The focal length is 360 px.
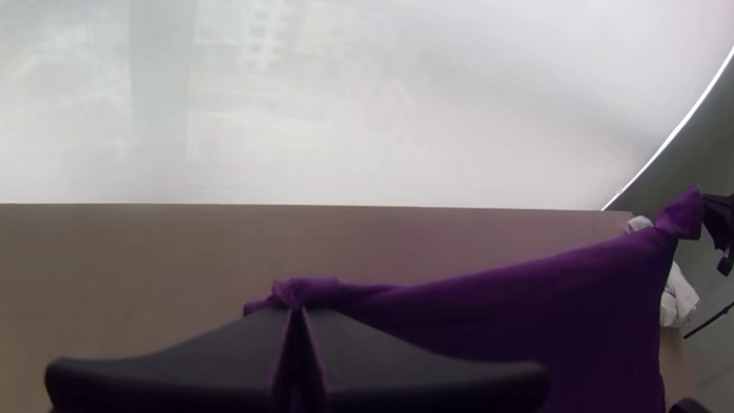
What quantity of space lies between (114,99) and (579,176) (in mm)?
1027

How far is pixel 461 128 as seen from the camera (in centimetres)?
62.9

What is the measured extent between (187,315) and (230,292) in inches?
1.64

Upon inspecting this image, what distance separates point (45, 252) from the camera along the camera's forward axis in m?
0.219

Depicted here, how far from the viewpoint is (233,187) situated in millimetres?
543

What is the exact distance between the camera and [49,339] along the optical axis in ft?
0.603

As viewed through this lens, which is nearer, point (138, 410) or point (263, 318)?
point (138, 410)

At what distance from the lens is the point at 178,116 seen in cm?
44.2

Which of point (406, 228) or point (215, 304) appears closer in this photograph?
point (215, 304)

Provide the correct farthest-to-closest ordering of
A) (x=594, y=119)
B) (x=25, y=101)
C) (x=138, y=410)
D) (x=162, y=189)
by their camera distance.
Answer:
(x=594, y=119) → (x=162, y=189) → (x=25, y=101) → (x=138, y=410)

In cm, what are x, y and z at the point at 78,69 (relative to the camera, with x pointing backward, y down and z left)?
(-33.8, -18.8, 36.6)

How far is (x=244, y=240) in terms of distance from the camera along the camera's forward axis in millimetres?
312

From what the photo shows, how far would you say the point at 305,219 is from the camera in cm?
35.4

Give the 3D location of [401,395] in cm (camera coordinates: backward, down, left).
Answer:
(-3.9, 2.2, -0.5)

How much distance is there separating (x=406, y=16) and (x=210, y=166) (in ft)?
1.214

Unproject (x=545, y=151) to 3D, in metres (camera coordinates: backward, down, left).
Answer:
(-0.749, -0.122, -0.410)

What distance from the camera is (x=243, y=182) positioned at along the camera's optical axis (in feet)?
1.784

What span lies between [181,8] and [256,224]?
29.6cm

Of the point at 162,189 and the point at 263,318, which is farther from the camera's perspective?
the point at 162,189

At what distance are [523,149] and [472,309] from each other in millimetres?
646

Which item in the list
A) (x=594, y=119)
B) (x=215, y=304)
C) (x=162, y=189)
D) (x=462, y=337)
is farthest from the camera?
(x=594, y=119)

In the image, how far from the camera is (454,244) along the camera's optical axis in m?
0.415

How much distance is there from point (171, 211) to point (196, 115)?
0.693 ft
